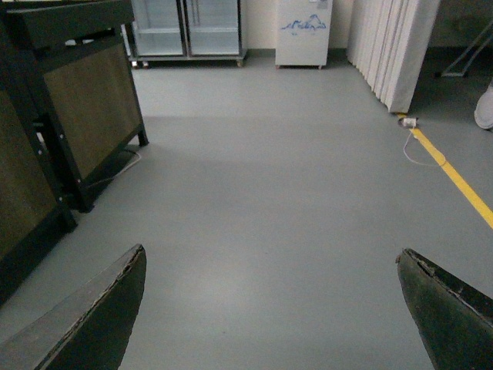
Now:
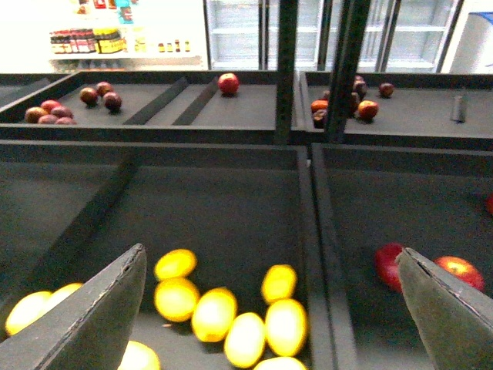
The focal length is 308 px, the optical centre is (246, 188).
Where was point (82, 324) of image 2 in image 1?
on the gripper
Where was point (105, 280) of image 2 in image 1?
on the gripper
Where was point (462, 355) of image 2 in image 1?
on the gripper
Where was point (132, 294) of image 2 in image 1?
on the gripper
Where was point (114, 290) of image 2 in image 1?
on the gripper
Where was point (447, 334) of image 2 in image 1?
on the gripper
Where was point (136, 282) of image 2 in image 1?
on the gripper
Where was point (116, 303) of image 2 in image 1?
on the gripper
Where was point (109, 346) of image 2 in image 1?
on the gripper
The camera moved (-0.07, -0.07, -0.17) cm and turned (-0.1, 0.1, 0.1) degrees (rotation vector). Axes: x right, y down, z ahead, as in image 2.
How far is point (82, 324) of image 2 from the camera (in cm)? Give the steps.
Same point in image 1: it moves with the camera, so can't triangulate
Depth ≈ 6.7 cm
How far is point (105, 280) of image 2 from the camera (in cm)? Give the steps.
Same point in image 1: it moves with the camera, so can't triangulate
Depth ≈ 7.9 cm
